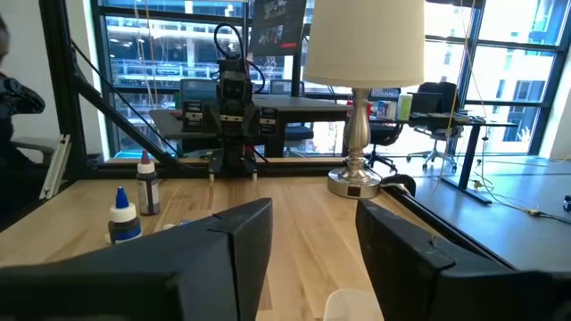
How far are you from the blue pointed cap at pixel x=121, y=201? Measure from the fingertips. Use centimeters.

roughly 31.1 centimeters

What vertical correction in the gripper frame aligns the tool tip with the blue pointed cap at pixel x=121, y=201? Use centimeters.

10.7 centimeters down

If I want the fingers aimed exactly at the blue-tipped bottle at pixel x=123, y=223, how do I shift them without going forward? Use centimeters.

20.6 centimeters left; 13.0 centimeters down

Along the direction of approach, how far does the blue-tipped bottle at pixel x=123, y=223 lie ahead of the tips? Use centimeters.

roughly 19.2 centimeters

